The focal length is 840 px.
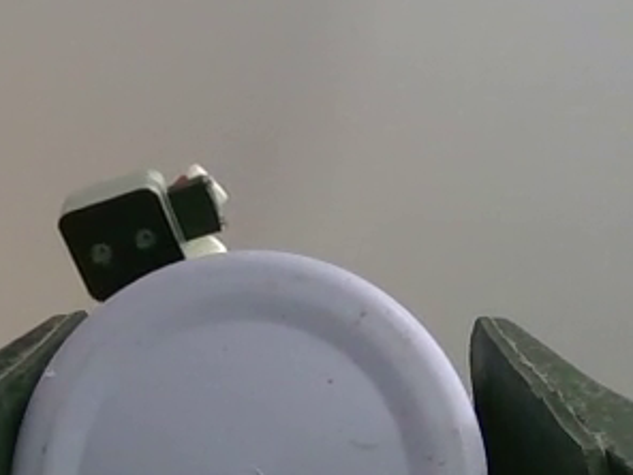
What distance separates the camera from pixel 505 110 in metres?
0.691

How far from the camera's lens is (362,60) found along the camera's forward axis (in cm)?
68.3

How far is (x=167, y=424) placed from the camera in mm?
107

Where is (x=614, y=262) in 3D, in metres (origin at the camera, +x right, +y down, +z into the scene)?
(0.263, 0.022, 0.736)

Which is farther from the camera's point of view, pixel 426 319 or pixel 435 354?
pixel 426 319

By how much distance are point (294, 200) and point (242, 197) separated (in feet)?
0.149

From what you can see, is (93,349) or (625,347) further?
(625,347)

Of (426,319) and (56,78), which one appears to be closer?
(56,78)

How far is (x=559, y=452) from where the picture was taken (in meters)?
0.099

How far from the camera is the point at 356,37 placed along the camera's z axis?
677mm

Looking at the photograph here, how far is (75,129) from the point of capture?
0.726m

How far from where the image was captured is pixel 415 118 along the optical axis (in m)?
0.699

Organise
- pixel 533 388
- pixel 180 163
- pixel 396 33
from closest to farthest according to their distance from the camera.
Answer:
pixel 533 388
pixel 396 33
pixel 180 163

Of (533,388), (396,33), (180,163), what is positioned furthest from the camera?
(180,163)

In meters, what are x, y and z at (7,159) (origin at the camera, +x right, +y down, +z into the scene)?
(-0.274, -0.069, 0.741)

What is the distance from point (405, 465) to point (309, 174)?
62.6cm

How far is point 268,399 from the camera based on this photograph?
0.108 meters

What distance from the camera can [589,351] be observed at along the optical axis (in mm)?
773

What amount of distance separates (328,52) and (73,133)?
0.765ft

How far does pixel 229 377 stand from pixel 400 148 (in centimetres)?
61.3

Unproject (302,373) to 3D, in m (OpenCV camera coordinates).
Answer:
(-0.002, 0.018, 0.109)

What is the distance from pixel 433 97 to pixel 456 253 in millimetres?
142

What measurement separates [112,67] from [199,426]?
63.9cm
